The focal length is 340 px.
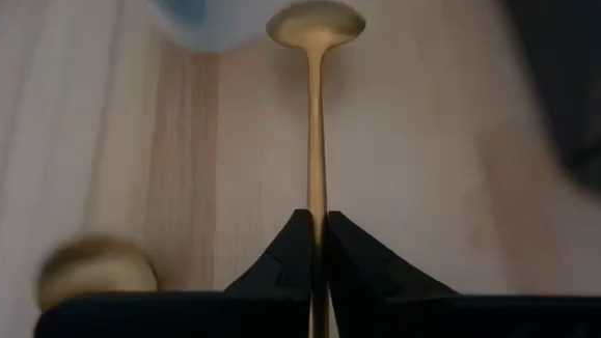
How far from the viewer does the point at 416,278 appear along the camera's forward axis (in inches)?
2.54

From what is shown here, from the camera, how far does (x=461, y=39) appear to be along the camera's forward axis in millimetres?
158

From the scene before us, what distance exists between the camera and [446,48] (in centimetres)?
15.6

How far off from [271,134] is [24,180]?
10.1 centimetres

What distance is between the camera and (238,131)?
14.0 cm

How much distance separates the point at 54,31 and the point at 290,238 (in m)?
0.158

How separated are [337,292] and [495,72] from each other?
12.7 centimetres

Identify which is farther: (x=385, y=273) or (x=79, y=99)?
(x=79, y=99)

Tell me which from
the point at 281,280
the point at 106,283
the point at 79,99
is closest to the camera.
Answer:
the point at 281,280

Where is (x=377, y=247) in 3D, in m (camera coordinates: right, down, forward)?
(0.018, 0.018, 0.079)

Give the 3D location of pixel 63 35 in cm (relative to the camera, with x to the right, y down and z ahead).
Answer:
(-11.2, -6.3, 15.5)

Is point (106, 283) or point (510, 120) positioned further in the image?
point (510, 120)

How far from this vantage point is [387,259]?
0.236 feet

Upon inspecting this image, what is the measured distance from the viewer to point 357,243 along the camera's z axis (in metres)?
0.081

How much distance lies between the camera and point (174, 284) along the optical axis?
4.68 inches

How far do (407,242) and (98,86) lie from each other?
14.6cm

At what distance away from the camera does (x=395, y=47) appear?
0.510 ft

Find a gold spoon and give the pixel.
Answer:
(313, 108)
